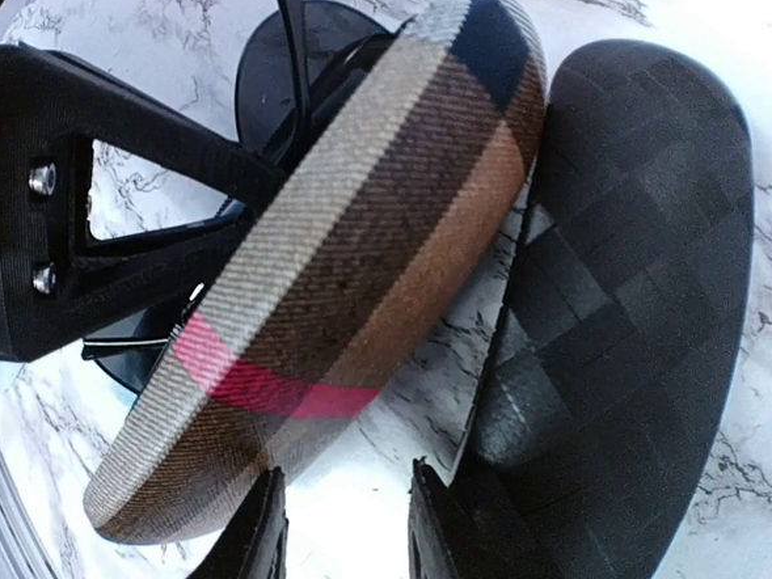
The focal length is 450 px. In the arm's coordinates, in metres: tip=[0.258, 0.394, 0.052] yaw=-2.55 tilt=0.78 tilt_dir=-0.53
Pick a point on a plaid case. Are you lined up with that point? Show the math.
Plaid case: at (362, 250)
Where the gripper would land if lowered straight down: (397, 457)
Offset right in the picture ≈ 0.017 m, ignoring height (the point only appears left of the landing spot because of the viewpoint)
Offset up in the picture ≈ 0.047 m
Picture right, in the arm's axes = (cos(yaw), sin(yaw)) = (cos(-2.55), sin(-2.55)) = (-0.830, -0.558)
Picture up, in the arm's axes = (-sin(yaw), cos(yaw)) = (0.558, -0.830)
Move = offset right × picture right + offset up × picture up = 0.017 × (-0.830, -0.558) + 0.047 × (0.558, -0.830) = (0.012, -0.048) m
Goal = tip + move = (0.258, 0.394) + (0.012, -0.048) = (0.270, 0.346) m
Length of the move = √(0.012² + (-0.048)²) = 0.049 m
Lined up (within 0.02 m)? 0.049 ≥ 0.02, so no
